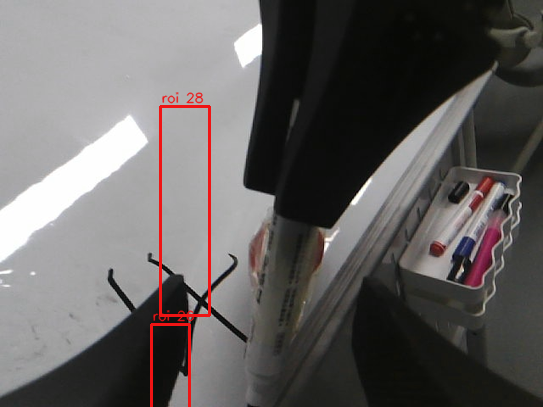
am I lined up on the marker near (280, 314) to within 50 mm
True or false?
True.
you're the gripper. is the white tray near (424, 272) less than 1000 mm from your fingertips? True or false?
True.
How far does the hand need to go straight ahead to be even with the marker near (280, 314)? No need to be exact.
About 21 mm.
